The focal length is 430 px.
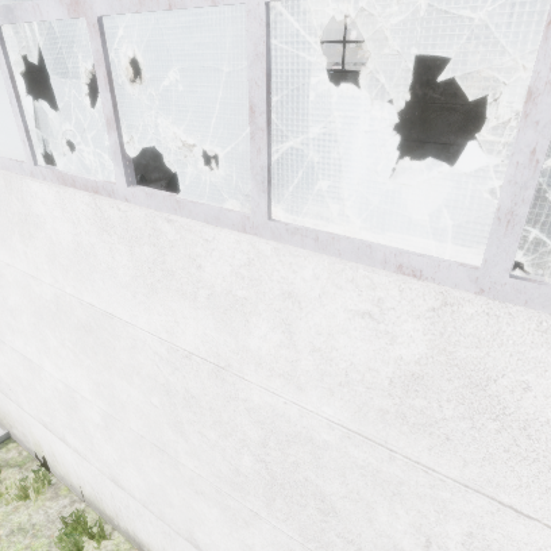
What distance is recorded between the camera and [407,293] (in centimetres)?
182

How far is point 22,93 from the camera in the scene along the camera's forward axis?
315 centimetres

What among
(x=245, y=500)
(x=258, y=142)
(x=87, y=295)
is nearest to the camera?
(x=258, y=142)

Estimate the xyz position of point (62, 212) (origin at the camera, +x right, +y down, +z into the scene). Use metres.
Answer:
(-1.59, -0.46, 3.23)

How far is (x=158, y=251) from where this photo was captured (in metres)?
2.72

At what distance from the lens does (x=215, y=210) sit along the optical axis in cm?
238

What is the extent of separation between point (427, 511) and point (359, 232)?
475 inches

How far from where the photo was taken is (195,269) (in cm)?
257

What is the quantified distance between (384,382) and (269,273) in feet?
2.58

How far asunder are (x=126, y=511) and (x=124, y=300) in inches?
136

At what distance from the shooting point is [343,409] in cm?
229

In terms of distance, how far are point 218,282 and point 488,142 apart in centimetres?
1640

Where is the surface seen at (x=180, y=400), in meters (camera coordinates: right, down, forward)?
(-0.74, 0.98, 3.28)

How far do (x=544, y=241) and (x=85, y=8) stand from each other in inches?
630

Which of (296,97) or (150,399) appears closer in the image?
(150,399)

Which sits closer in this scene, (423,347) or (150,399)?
(423,347)

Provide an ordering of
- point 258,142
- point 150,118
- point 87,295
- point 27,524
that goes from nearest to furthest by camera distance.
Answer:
point 258,142 → point 87,295 → point 27,524 → point 150,118

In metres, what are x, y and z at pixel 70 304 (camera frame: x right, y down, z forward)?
(-1.81, 0.27, 3.76)

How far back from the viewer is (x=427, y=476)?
212 centimetres

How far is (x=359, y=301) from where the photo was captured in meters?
1.98

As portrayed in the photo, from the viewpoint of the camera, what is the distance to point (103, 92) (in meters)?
2.55

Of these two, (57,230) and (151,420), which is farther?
(151,420)

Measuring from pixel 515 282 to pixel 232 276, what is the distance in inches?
53.9
